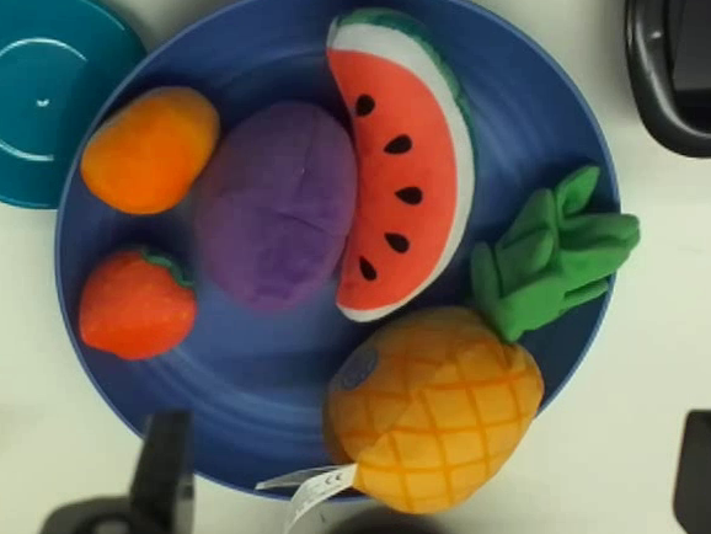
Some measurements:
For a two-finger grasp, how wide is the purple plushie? 6.4 centimetres
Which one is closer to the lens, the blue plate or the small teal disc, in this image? the small teal disc
